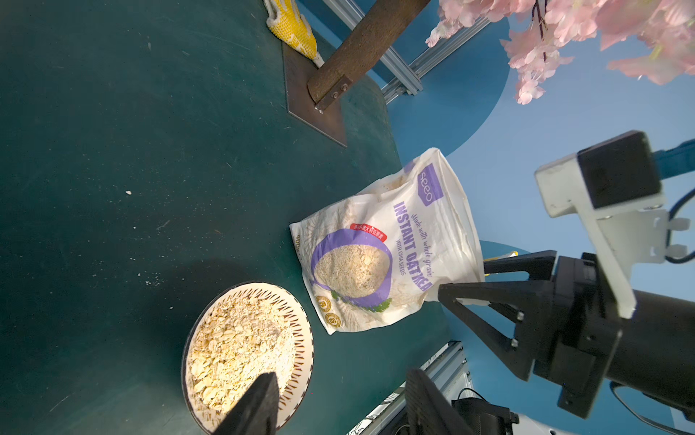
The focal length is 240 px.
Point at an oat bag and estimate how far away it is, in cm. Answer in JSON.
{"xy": [389, 243], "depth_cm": 23.3}
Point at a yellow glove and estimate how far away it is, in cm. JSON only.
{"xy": [288, 24], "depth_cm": 39.8}
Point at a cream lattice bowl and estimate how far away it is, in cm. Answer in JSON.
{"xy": [249, 292], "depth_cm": 21.9}
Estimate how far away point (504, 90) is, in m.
0.568
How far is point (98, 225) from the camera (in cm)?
18.9
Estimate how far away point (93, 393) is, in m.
0.164
